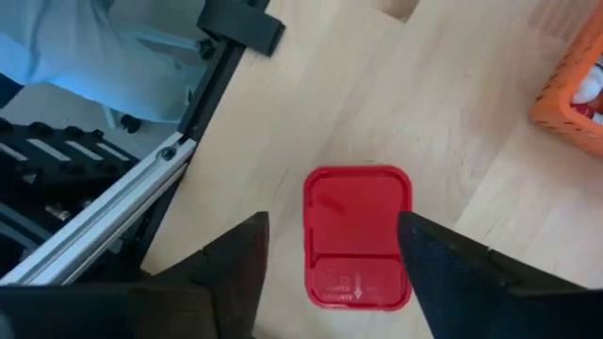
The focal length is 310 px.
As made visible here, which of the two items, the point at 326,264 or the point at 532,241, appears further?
the point at 532,241

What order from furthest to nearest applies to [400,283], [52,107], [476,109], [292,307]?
[52,107] → [292,307] → [476,109] → [400,283]

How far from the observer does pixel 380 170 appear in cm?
13.0

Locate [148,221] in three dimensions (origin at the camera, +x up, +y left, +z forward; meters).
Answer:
(-0.039, 0.119, 0.233)

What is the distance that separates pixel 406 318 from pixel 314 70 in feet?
0.61

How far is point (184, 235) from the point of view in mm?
230

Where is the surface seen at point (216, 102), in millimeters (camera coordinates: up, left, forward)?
(50, 63, 222)

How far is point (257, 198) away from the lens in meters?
0.22

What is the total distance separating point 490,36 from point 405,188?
13.9cm

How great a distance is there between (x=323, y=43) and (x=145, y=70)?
1.428 feet

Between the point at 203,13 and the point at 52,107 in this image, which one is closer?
the point at 203,13

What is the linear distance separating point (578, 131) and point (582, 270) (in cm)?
10.4

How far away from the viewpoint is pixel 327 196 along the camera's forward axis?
13.2 cm

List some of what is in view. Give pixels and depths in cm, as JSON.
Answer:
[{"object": "red-lidded tin", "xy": [358, 234], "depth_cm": 13.1}, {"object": "tabletop", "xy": [452, 122], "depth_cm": 20.1}]

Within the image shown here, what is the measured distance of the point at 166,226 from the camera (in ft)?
0.76

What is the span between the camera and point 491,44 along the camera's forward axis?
0.19m

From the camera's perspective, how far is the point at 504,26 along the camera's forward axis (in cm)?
19.3

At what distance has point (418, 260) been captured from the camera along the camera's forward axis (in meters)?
0.09
